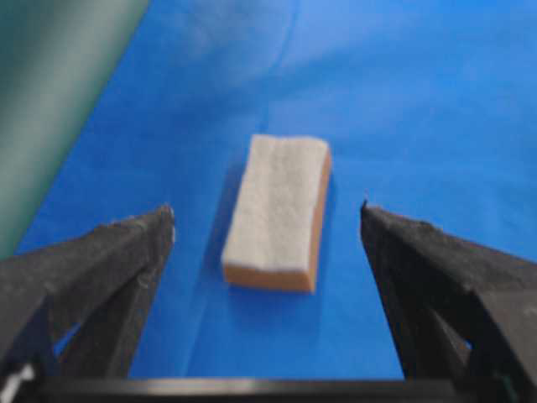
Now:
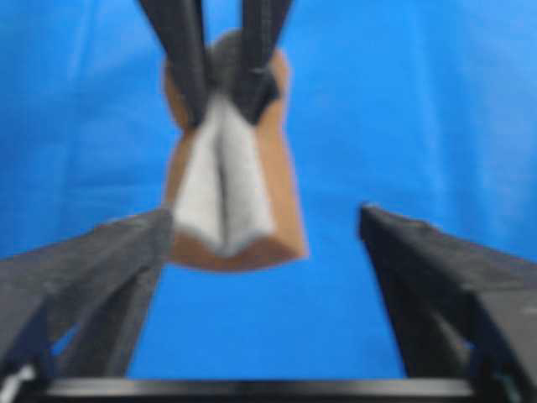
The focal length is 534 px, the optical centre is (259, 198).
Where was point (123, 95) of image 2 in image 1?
[313, 79]
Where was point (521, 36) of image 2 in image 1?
out of view
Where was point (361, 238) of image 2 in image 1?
on the gripper
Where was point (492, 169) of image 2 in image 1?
out of view
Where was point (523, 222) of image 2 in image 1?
out of view
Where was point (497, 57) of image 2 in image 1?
out of view
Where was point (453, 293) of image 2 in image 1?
on the gripper
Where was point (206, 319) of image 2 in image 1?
hidden
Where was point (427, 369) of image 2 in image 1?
on the gripper
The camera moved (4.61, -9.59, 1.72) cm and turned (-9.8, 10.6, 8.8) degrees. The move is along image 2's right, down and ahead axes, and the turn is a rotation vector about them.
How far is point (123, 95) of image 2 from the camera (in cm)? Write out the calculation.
Match in image 1: (313, 79)
Lens distortion: small
Corrected for the turn = (313, 79) rotated by (9.8, -10.6, -8.8) degrees = (187, -21)
Shift in y = -21 - 95 = -116 px
Pixels from centre = -21 - 198 = -219 px
Depth = (focal length * move down - pixels from centre * move ahead) / shift = (534 * (-9.59) - (-219) * 1.72) / (-116) = (-5121.06 - (-376.68)) / (-116) = -4744.38 / (-116) = 40.9 cm
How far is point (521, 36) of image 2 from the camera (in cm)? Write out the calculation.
Match in image 1: out of view, so can't triangulate
Depth by eye: about 39.1 cm
